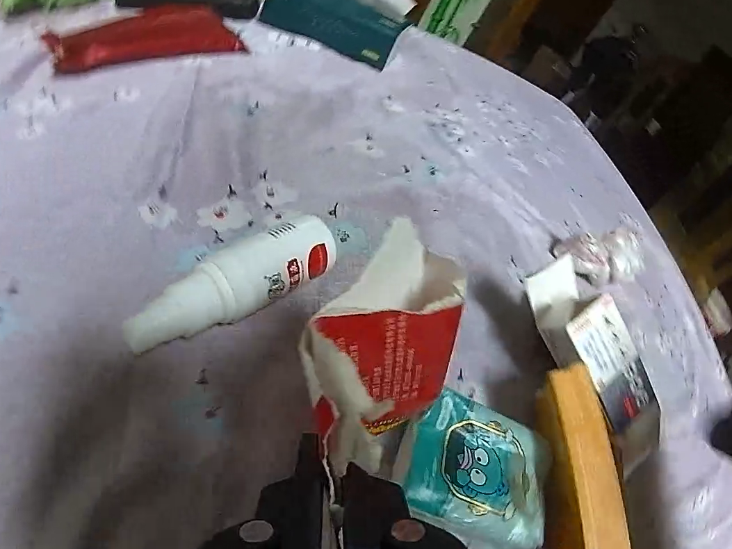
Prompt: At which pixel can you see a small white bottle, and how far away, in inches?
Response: (237, 286), 6.6 in

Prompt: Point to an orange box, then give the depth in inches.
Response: (584, 470), 6.1 in

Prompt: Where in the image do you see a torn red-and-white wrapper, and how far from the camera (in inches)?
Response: (390, 345), 4.2 in

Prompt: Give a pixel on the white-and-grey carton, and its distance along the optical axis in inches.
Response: (605, 359), 7.2 in

